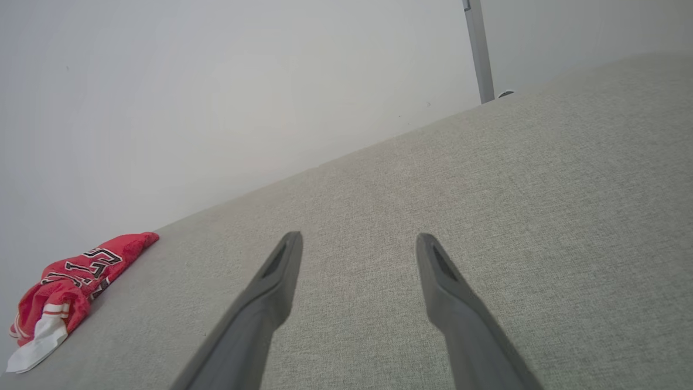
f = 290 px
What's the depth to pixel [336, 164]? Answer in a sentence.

It's about 439 mm away.

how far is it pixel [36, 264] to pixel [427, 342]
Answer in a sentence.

It's about 1348 mm.

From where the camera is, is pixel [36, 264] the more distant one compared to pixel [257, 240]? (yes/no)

Yes

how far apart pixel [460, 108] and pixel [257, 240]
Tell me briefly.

roughly 500 mm

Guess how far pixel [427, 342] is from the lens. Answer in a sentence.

It's about 182 mm away.

